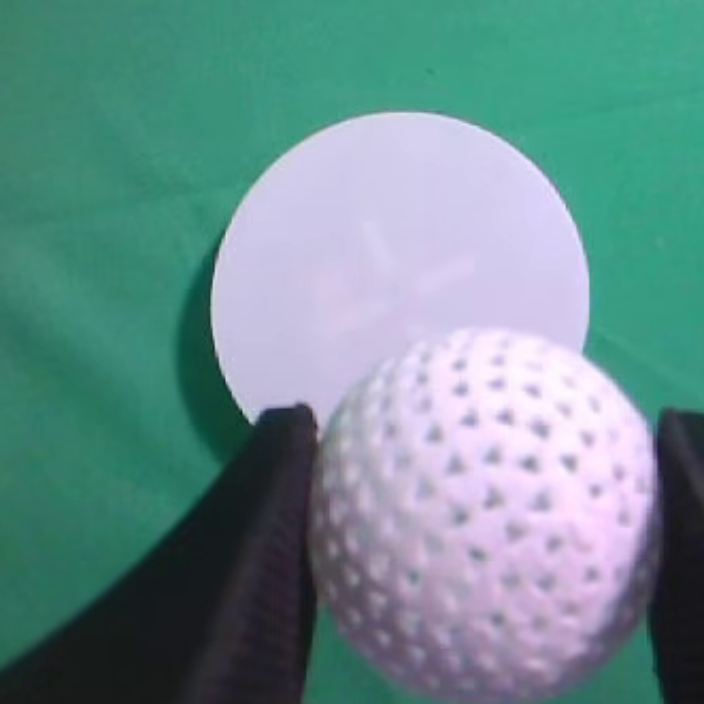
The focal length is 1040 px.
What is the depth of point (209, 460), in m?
0.340
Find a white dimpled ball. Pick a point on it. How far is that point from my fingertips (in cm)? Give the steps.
Where the fingertips would meet: at (494, 494), depth ≈ 12.0 cm
White dimpled ball: at (485, 494), depth ≈ 10.0 cm
Ahead = object depth - fingertip depth = 10.0 - 12.0 = -2.0 cm
Right of the fingertips ≈ -0.1 cm
Down from the fingertips ≈ -0.5 cm
Straight-line distance = √(ahead² + right² + down²) = √((-2.0)² + (-0.1)² + (-0.5)²) = 2.1 cm
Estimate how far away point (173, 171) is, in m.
0.365
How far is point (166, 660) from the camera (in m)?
0.070
